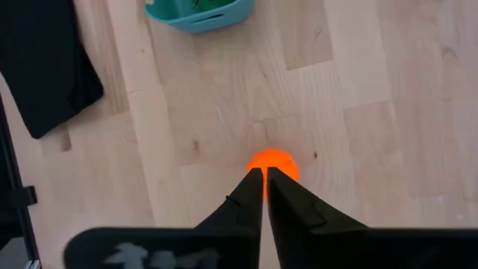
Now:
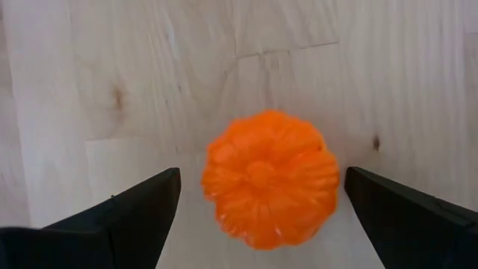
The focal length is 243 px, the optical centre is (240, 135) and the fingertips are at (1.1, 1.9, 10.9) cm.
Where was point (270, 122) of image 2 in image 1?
[271, 154]
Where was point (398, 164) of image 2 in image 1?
[325, 164]
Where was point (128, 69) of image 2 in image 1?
[199, 131]
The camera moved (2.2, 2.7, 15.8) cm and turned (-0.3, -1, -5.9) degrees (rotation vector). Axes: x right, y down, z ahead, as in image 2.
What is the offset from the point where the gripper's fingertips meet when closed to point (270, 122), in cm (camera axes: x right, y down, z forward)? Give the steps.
Match in image 1: (271, 154)
Lens distortion: small
Corrected for the turn = (271, 154) rotated by (0.3, 1, 5.9) degrees = (273, 156)
Disparity in y = 156 − 122 = 34 px
Pixels from centre = 156 − 135 = 21 px
Depth = (focal length × move down − pixels from centre × move ahead) ÷ disparity = (243 × 2.7 − 21 × 15.8) ÷ 34 = (656.1 − 331.8) ÷ 34 = 324.3 ÷ 34 = 9.5 cm
Right of the camera = (x − centre x) × depth ÷ focal length = (270 − 240) × 9.5 ÷ 243 = 1.2 cm
Down from the camera = (y − centre y) × depth ÷ focal length = (122 − 135) × 9.5 ÷ 243 = -0.5 cm
From the fingertips = (right, down, depth) − fingertips = (1.2, -0.5, 9.5) − (1.1, 1.9, 10.9) = (0.1, -2.4, -1.4) cm
Between the fingers? no
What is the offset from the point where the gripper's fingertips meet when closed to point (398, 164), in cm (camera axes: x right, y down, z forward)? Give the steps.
Match in image 1: (325, 164)
Lens distortion: small
Corrected for the turn = (325, 164) rotated by (0.3, 1, 5.9) degrees = (326, 172)
Disparity in x = 326 − 398 = -72 px
Pixels from centre = 326 − 240 = 86 px
Depth = (focal length × move right − pixels from centre × move ahead) ÷ disparity = (243 × 2.2 − 86 × 15.8) ÷ (-72) = (534.6 − 1358.8) ÷ (-72) = -824.2 ÷ (-72) = 11.4 cm
Right of the camera = (x − centre x) × depth ÷ focal length = (398 − 240) × 11.4 ÷ 243 = 7.4 cm
Down from the camera = (y − centre y) × depth ÷ focal length = (164 − 135) × 11.4 ÷ 243 = 1.4 cm
From the fingertips = (right, down, depth) − fingertips = (7.4, 1.4, 11.4) − (1.1, 1.9, 10.9) = (6.3, -0.5, 0.5) cm
Between the fingers? no
